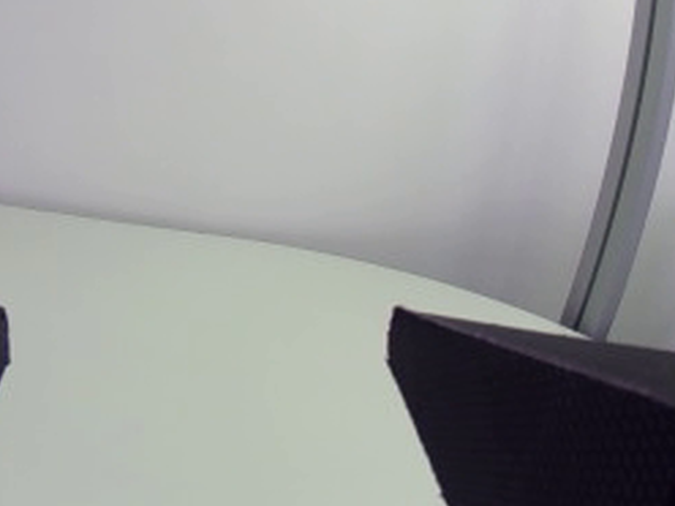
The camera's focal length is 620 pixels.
[INFO] nearer of point (363, 121) and point (651, 4): Point (651, 4)
[INFO] nearer of point (61, 107) and point (540, 423): Point (540, 423)
[INFO] viewer distance to point (540, 12): 81.7 cm
[INFO] camera range to point (164, 238): 73.5 cm
[INFO] point (581, 287) depth from viewpoint: 72.8 cm
